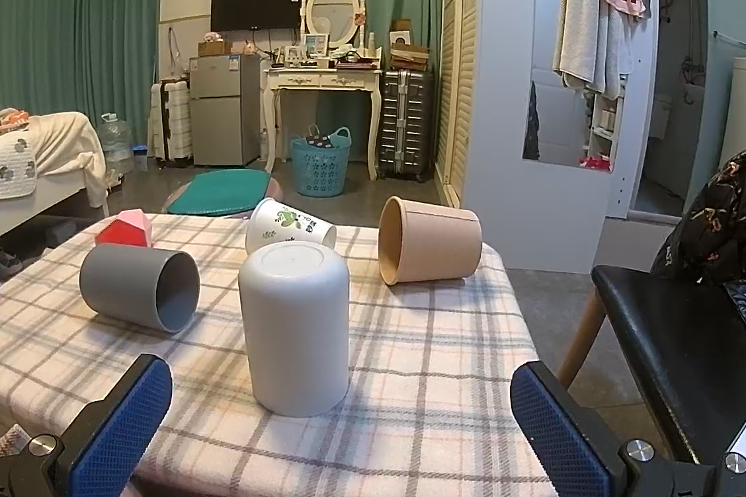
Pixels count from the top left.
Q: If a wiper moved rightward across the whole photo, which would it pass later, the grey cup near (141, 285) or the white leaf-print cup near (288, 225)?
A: the white leaf-print cup
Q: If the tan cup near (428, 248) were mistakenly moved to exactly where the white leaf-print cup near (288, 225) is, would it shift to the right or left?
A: left
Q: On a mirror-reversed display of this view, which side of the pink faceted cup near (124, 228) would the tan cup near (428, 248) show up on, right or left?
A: left
